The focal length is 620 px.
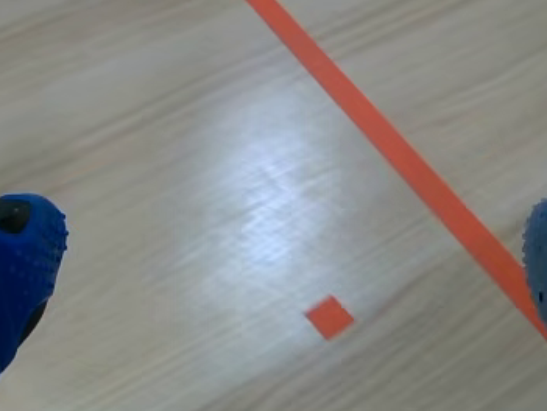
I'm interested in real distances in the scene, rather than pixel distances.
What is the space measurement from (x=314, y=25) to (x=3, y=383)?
1.035 feet

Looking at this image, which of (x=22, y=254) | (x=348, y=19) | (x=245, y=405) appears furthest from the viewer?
(x=348, y=19)

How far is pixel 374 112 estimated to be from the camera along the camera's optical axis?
0.411m

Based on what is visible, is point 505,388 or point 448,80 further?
point 448,80

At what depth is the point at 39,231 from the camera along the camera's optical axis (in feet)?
0.328

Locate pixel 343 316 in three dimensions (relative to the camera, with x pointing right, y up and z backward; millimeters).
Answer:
(38, -61, -337)

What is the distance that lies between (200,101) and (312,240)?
5.01 inches

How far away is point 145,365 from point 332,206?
142 millimetres

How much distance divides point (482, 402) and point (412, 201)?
0.121m

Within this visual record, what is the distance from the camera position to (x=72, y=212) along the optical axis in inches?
14.44

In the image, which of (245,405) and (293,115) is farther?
(293,115)

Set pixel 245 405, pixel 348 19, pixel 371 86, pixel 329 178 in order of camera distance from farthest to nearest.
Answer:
pixel 348 19
pixel 371 86
pixel 329 178
pixel 245 405

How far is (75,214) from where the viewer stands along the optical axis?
36.6 cm

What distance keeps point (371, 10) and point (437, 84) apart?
0.273ft

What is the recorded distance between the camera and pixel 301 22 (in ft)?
1.489

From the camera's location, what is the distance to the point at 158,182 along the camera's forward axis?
379 mm

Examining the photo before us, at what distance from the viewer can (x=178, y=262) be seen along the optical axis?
352 millimetres

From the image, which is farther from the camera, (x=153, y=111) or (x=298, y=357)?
(x=153, y=111)

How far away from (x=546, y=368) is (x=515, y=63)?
21.9 centimetres

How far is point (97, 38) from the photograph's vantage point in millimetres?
443

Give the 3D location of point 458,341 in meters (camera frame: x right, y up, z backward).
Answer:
(0.099, -0.073, -0.332)

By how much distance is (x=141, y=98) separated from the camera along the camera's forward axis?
1.358ft

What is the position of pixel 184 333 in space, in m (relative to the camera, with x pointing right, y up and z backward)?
(-0.048, -0.069, -0.330)
